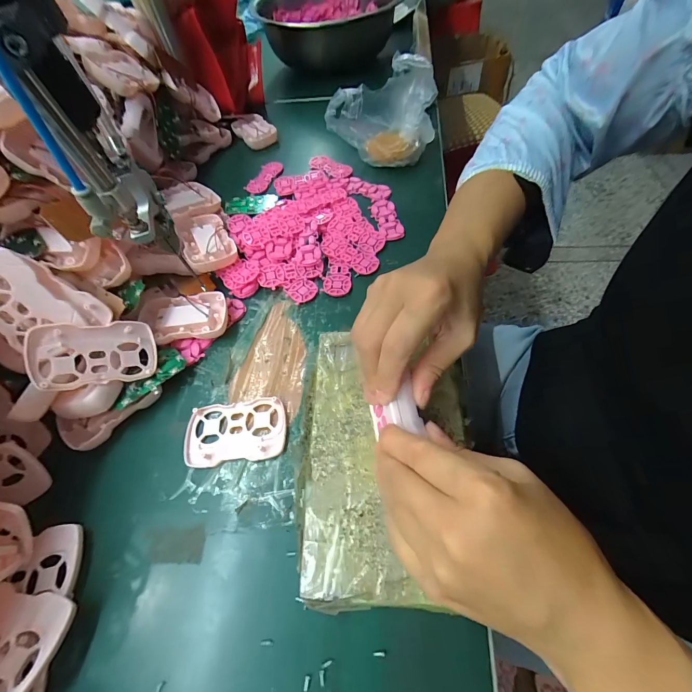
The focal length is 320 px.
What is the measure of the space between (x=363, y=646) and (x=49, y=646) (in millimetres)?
202

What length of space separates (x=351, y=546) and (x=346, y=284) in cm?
25.3

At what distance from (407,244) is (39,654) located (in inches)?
18.18

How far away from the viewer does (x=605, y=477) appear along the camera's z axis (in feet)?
0.97

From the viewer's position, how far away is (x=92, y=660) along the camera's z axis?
0.22m

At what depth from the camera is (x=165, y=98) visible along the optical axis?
458mm

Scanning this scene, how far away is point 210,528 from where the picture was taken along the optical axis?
0.825ft

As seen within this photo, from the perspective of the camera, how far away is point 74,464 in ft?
0.93

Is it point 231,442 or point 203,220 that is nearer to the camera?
point 231,442

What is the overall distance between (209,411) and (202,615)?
149mm

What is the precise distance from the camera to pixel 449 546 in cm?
13.7

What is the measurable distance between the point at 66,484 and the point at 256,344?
199 mm

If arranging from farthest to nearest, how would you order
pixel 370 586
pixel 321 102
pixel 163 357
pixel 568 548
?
pixel 321 102
pixel 163 357
pixel 370 586
pixel 568 548

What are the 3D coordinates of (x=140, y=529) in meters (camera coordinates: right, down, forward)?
(-0.163, 0.146, 0.256)

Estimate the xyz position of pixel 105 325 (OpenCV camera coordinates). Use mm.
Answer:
(-213, -18, 286)

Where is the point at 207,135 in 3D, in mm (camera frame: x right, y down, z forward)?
(-217, -329, 504)

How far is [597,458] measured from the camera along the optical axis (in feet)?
0.99

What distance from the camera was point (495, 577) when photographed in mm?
131

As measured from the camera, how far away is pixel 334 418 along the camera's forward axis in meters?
0.26

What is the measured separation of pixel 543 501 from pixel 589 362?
0.785ft

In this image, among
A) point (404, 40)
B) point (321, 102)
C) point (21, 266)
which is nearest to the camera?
point (21, 266)

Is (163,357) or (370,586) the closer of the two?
(370,586)

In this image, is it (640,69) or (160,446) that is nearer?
(640,69)
